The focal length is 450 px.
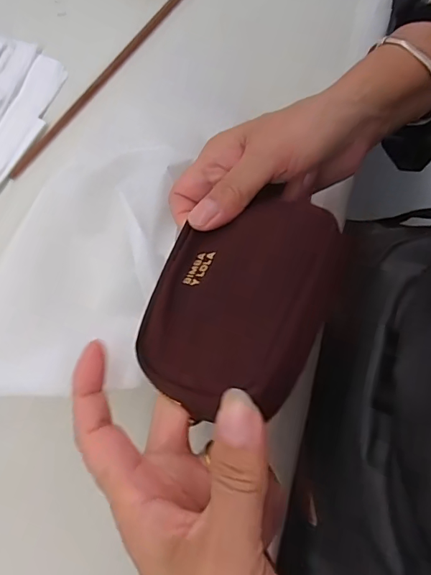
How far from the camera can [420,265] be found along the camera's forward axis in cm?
38.8

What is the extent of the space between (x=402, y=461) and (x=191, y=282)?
6.56 inches

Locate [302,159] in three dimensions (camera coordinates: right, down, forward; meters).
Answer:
(0.045, -0.070, 0.243)

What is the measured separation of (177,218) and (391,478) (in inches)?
7.74

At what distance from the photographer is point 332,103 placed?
25.2 centimetres

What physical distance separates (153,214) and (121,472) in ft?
0.45

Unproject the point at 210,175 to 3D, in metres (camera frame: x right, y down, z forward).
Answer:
(-0.004, -0.068, 0.263)

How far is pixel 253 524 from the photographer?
0.593ft

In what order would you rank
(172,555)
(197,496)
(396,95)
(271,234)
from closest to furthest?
(172,555) < (197,496) < (271,234) < (396,95)

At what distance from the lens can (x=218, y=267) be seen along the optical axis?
235 millimetres

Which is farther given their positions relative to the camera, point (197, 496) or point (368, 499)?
point (368, 499)

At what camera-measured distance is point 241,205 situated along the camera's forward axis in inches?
9.74

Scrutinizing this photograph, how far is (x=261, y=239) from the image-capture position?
23.4 centimetres

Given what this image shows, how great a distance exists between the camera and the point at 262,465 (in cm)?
18.8

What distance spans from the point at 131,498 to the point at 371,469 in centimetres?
18.3

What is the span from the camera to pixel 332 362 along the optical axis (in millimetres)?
366

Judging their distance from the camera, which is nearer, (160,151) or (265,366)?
(265,366)

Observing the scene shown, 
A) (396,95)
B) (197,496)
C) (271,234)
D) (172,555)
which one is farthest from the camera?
(396,95)

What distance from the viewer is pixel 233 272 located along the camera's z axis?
22.9 cm

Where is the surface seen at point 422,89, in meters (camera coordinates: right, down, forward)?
(0.122, -0.120, 0.274)

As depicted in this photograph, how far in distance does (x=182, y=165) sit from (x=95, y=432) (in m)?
0.16

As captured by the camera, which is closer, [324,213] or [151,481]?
[151,481]

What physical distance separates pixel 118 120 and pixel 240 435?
23.0cm
